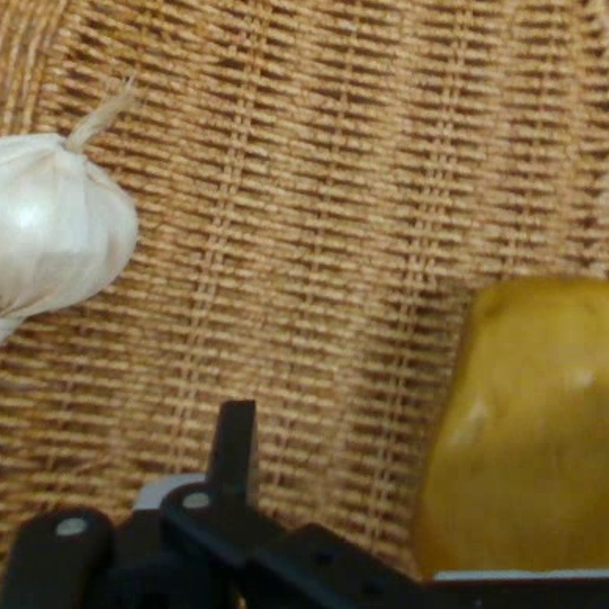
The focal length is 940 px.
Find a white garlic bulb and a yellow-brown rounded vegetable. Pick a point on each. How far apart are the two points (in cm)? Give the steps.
White garlic bulb: at (39, 230), depth ≈ 23.1 cm
Yellow-brown rounded vegetable: at (544, 429), depth ≈ 21.5 cm
Difference in the image plane ≈ 12.7 cm
Depth difference = 23.1 − 21.5 = 1.6 cm
Total distance = √(difference in the image plane² + depth difference²) = √(12.7² + 1.6²) = 12.8 cm
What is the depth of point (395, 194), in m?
0.276
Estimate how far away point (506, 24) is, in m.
0.283
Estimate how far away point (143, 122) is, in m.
0.282
